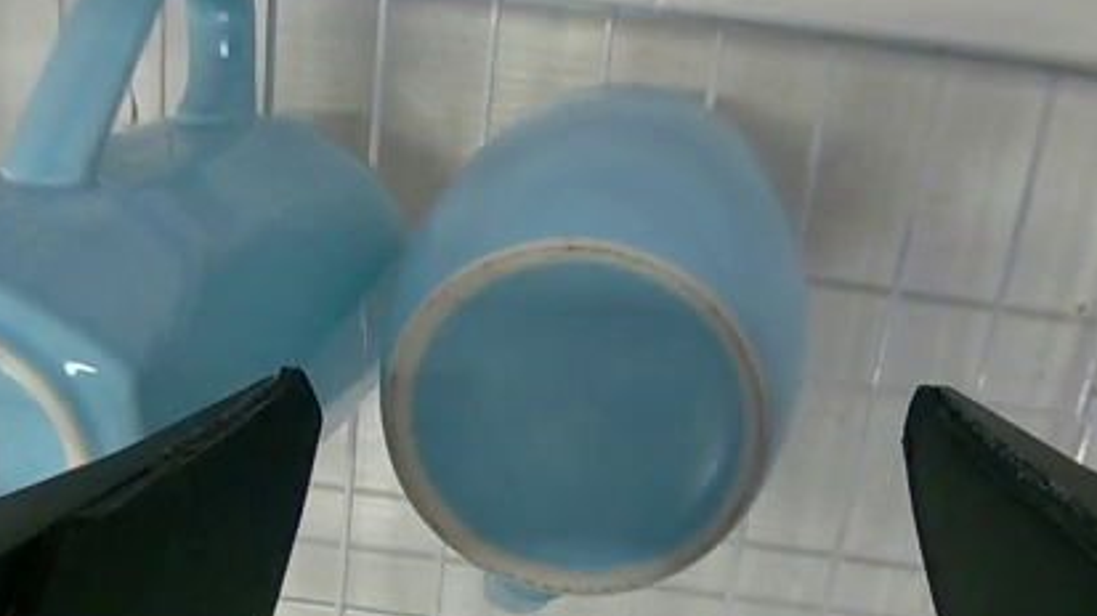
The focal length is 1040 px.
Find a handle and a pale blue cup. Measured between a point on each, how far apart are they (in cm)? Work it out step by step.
Handle: at (54, 152), depth ~ 17.1 cm
Pale blue cup: at (596, 306), depth ~ 15.1 cm
Offset across the image ~ 9.4 cm
Depth offset = 17.1 - 15.1 = 2.0 cm
Distance = sqrt(offset across the image**2 + depth offset**2) = sqrt(9.4**2 + 2.0**2) = 9.6 cm
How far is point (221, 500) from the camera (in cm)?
11.8
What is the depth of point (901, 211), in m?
0.296
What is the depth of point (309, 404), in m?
0.149
